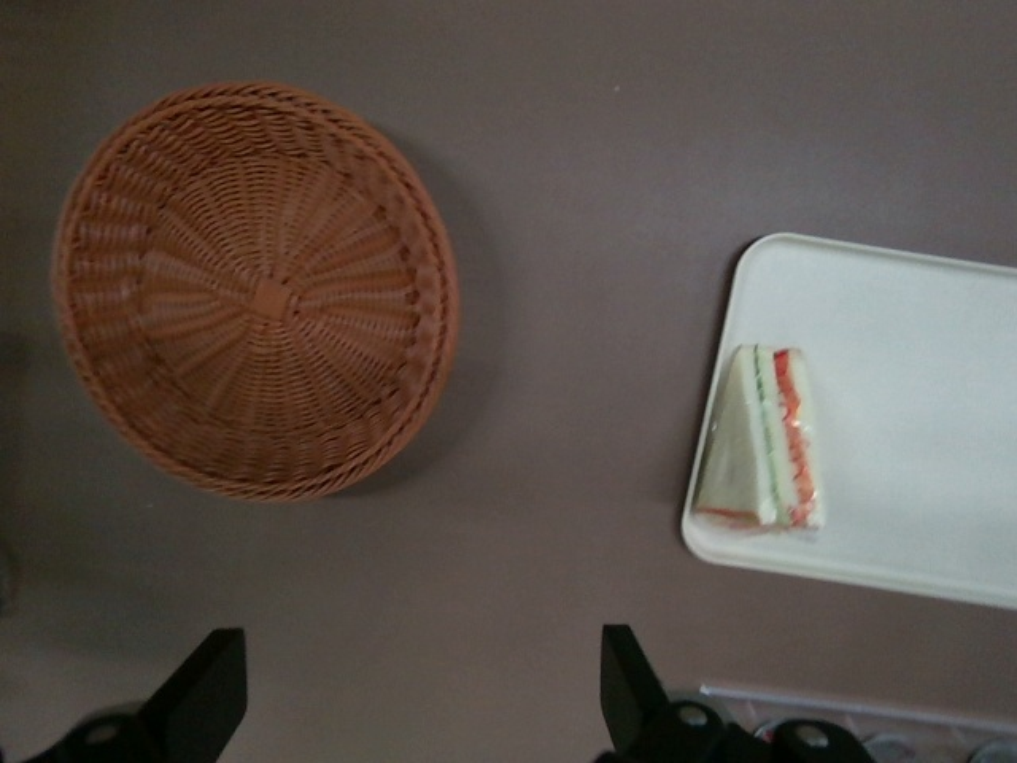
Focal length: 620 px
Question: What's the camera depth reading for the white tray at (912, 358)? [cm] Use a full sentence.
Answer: Relative to the camera, the white tray at (912, 358) sits at a depth of 48.0 cm.

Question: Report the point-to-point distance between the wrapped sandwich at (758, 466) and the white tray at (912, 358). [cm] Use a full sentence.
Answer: In the real scene, the wrapped sandwich at (758, 466) and the white tray at (912, 358) are separated by 17.6 cm, point to point.

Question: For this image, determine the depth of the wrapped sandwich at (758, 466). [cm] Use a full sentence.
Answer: The photo places the wrapped sandwich at (758, 466) at a depth of 41.9 cm.

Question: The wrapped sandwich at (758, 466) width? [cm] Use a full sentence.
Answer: The wrapped sandwich at (758, 466) is roughly 7.7 cm across.

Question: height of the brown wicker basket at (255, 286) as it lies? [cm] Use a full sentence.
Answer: The brown wicker basket at (255, 286) rises 5.8 cm from the work surface.

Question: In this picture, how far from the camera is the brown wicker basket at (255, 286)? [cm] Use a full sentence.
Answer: The brown wicker basket at (255, 286) lies at roughly 47.0 cm from the camera.

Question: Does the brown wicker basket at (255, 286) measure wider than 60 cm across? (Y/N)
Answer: N

